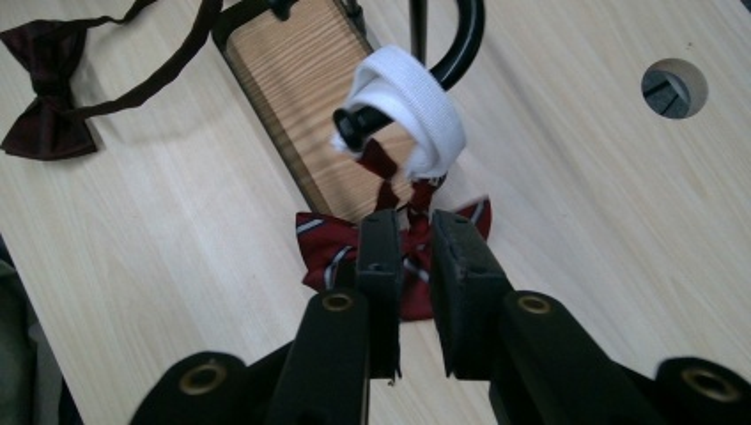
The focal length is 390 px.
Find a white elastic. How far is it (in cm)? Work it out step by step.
Position in the image: (395, 85)
Edge pixels: (362, 62), (453, 163)
Span in the image = √((453 - 362)² + (163 - 62)²) = 136 px
True span ≈ 4.0 cm
Depth = focal length × true span / span in the image = 390 × 4.0 / 136 = 11.5 cm
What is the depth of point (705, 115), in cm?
29.5
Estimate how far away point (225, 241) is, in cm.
29.8
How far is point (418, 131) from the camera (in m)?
0.11
